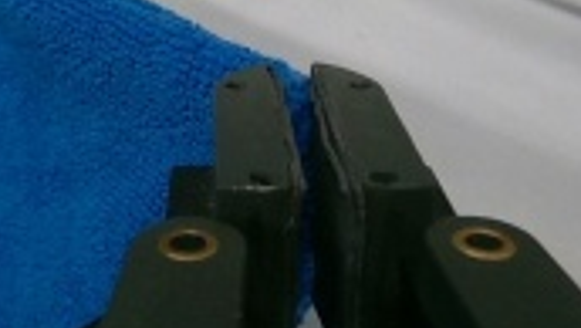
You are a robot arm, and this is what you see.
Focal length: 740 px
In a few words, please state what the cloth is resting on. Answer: A pale, smooth surface.
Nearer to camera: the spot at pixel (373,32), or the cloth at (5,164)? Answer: The cloth at (5,164).
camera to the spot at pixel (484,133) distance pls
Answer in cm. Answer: Roughly 18.6 centimeters.
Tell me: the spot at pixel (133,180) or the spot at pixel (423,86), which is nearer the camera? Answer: The spot at pixel (133,180).
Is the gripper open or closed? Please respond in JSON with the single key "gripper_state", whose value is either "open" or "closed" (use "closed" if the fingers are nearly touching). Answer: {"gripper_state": "closed"}
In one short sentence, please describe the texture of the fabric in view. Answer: The fabric has a fuzzy, looped texture resembling terry towelling.
